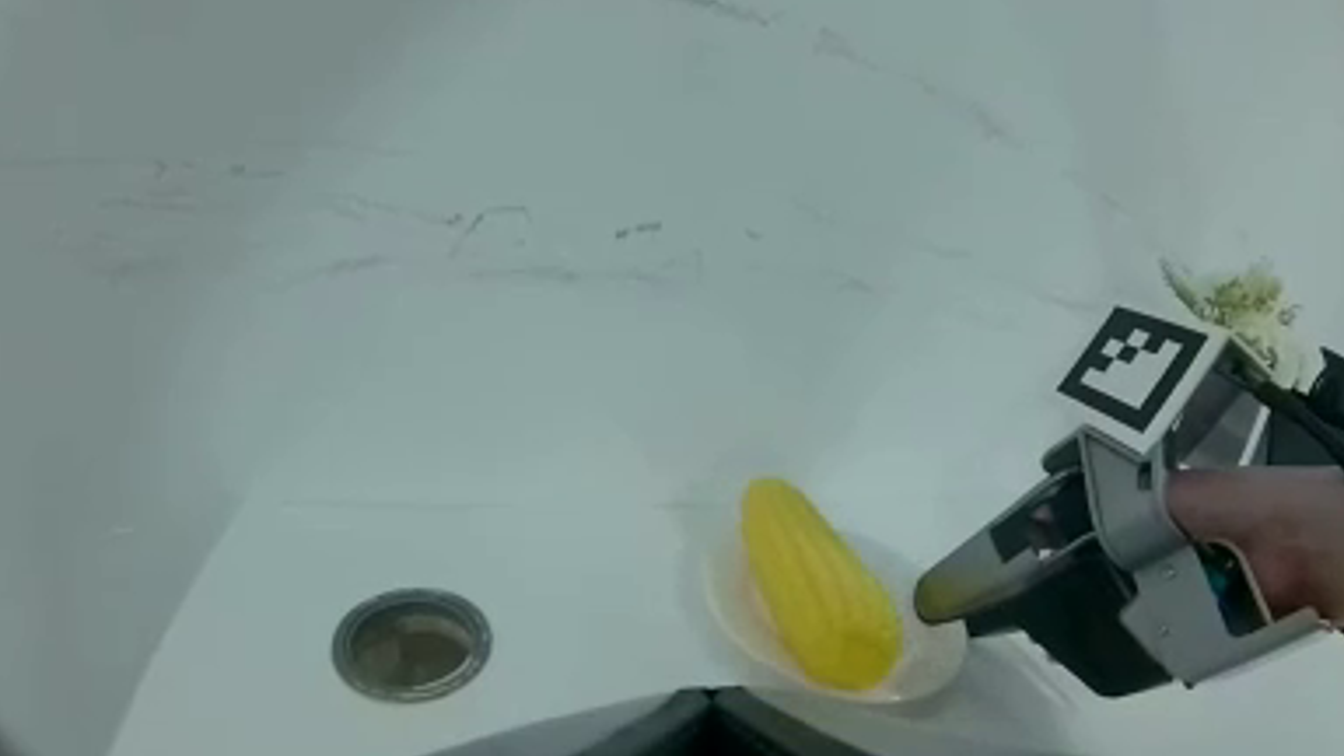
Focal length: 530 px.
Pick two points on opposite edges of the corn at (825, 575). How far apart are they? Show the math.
Physical size ≈ 5.5 cm
Edge pixels: (771, 611), (856, 555)
Size in the image = √((856 - 771)² + (611 - 555)²) = 102 px
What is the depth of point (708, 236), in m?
0.303
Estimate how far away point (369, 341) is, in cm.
25.5
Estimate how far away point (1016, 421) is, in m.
0.497
